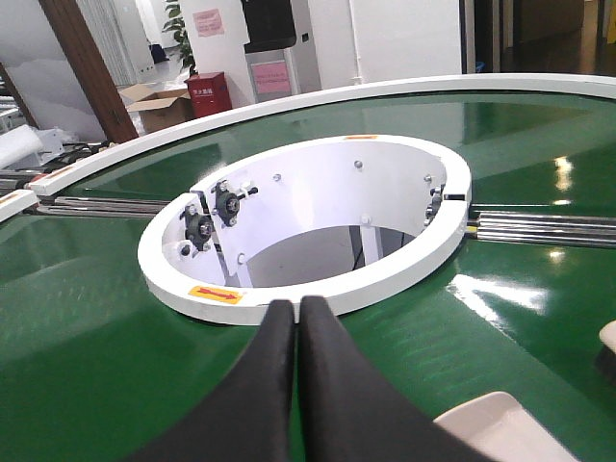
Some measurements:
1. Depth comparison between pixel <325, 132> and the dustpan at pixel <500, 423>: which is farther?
pixel <325, 132>
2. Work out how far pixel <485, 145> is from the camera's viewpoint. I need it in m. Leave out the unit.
1.014
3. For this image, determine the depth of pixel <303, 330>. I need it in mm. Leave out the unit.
100
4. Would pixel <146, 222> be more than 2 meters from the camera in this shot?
Nope.
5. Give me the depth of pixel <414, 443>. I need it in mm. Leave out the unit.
61
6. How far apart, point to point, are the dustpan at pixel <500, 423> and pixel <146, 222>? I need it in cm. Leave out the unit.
77.1
